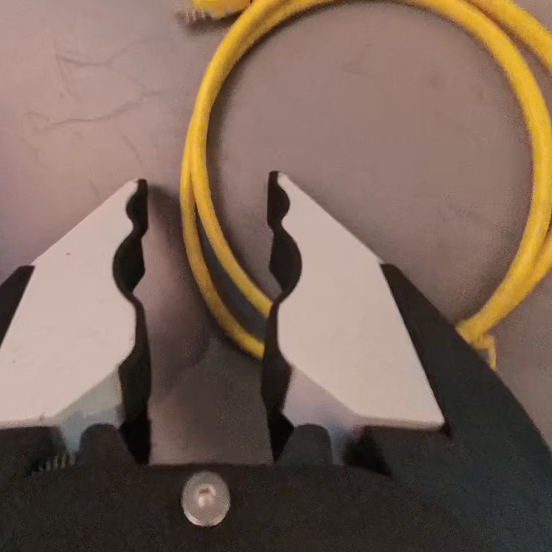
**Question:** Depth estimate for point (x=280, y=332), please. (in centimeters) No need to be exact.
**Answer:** roughly 8 cm

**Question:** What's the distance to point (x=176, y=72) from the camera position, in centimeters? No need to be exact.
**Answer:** roughly 14 cm

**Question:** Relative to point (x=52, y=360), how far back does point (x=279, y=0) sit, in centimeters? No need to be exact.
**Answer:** roughly 6 cm

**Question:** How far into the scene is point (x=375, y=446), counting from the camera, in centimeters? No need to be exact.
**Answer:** roughly 7 cm

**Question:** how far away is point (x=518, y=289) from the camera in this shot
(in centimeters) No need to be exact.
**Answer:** roughly 16 cm

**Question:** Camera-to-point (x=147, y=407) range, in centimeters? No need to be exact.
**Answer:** roughly 16 cm

